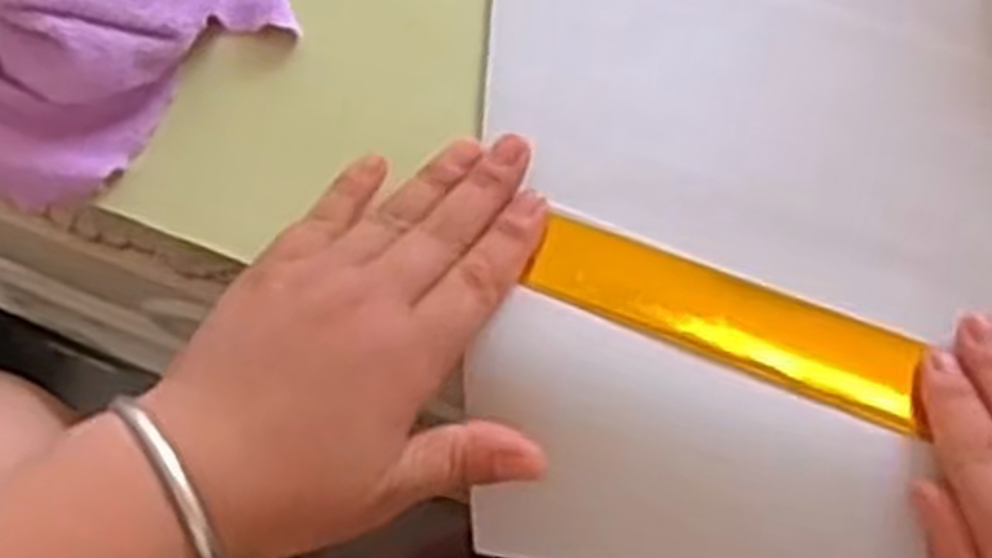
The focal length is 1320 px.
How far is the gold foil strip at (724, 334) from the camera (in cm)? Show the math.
Edges: (534, 252), (916, 393)
True span ≈ 14.2 cm
Span in the image = √((916 − 534)² + (393 − 252)²) = 407 px
Depth = focal length × true span ÷ span in the image = 1320 × 14.2 ÷ 407 = 46.1 cm
